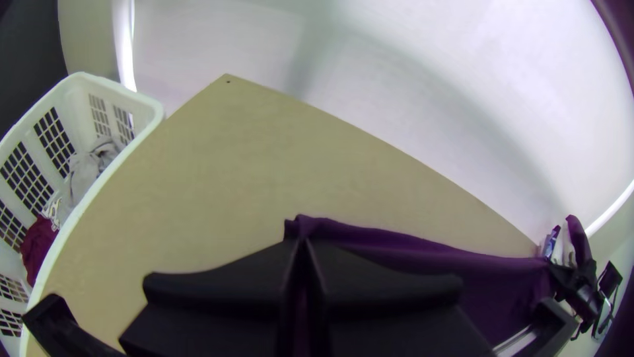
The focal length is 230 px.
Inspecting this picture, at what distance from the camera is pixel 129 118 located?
0.336m

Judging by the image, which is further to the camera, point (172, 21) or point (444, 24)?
point (172, 21)

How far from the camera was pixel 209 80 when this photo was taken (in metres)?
0.488

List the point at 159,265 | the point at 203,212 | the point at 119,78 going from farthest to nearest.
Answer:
the point at 119,78 > the point at 203,212 > the point at 159,265

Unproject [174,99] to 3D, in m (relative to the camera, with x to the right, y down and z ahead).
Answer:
(-0.364, -0.240, 0.553)

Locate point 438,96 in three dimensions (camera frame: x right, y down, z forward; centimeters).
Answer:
(27.4, -17.3, 37.3)

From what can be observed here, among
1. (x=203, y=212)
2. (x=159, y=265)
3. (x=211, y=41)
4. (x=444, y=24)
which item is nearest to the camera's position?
(x=159, y=265)

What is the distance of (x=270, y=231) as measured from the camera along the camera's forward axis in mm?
236

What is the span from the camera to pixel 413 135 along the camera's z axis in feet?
1.495

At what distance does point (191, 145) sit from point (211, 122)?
0.051 metres

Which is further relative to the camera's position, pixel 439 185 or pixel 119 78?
pixel 119 78

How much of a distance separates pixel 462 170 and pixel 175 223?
59.9 cm

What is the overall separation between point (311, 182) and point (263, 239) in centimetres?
9.9

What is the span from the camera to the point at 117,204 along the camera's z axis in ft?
0.643

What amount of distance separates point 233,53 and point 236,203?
36.4 centimetres

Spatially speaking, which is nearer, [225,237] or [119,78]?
[225,237]

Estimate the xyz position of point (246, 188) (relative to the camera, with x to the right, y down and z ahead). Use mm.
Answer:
(-63, 7, 257)

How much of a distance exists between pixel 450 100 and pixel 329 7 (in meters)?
0.295

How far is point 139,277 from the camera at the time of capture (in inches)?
6.50

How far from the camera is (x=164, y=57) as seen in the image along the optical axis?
0.453 m

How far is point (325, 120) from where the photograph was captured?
1.219 feet

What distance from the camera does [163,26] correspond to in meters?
0.383

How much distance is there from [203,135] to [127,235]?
164mm
